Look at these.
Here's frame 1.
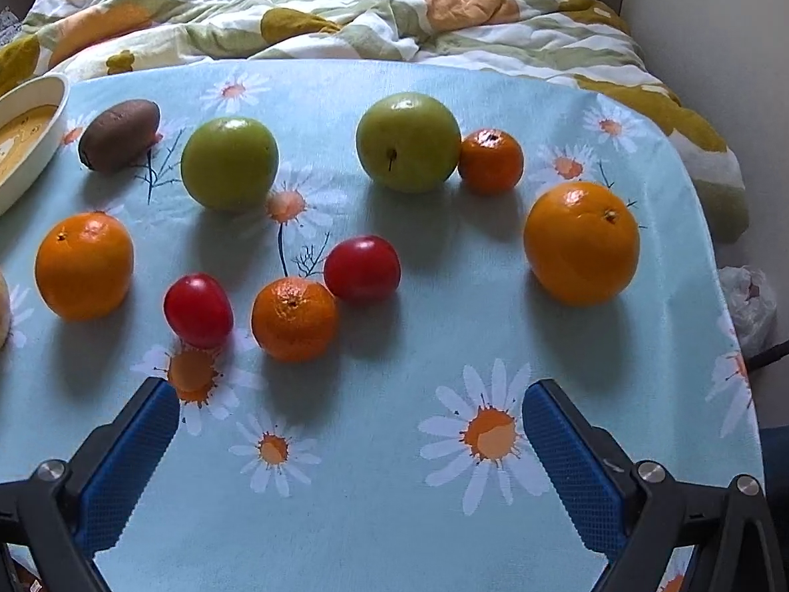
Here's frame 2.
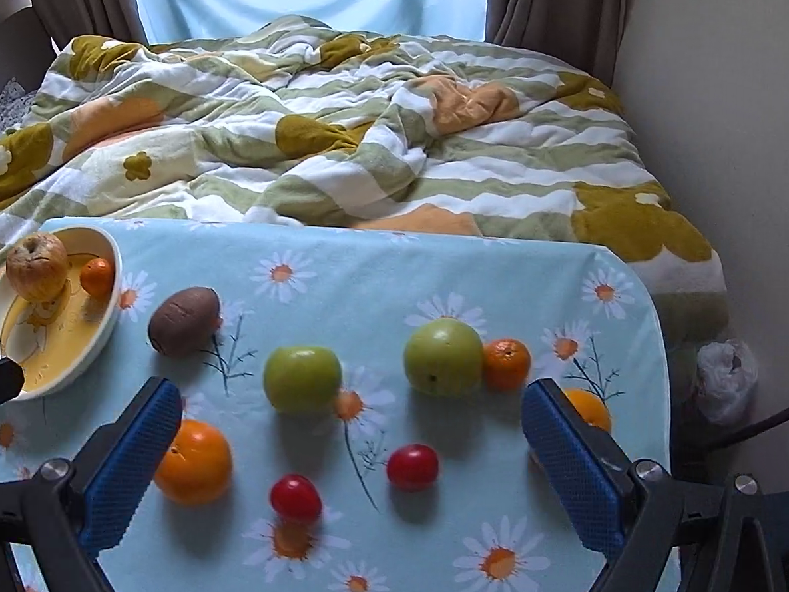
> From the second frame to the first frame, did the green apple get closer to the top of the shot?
yes
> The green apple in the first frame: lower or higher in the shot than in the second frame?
higher
